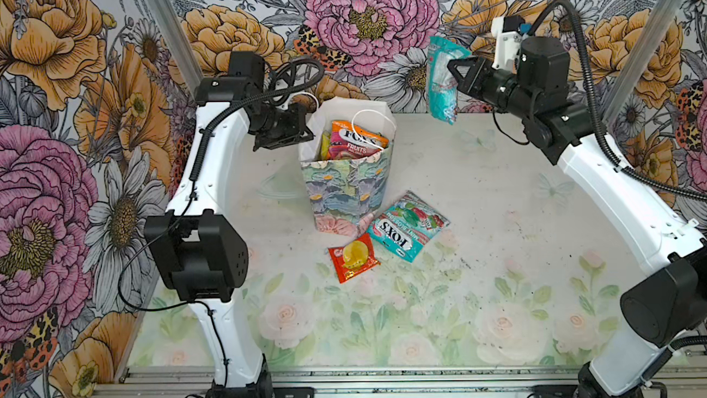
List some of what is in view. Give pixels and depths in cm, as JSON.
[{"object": "small red lemon sachet", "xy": [350, 260], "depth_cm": 93.9}, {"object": "green red Fox's packet", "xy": [406, 228], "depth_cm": 96.8}]
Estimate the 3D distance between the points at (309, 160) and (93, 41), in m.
0.456
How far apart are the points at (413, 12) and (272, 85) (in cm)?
42.9
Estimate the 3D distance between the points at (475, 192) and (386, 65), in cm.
41.9
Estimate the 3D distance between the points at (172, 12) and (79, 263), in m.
0.597
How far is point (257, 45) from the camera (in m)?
1.090
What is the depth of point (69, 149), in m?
0.720
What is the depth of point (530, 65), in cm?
57.5
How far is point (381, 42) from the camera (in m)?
1.088
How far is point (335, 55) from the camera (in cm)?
111.4
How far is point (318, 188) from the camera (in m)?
0.866
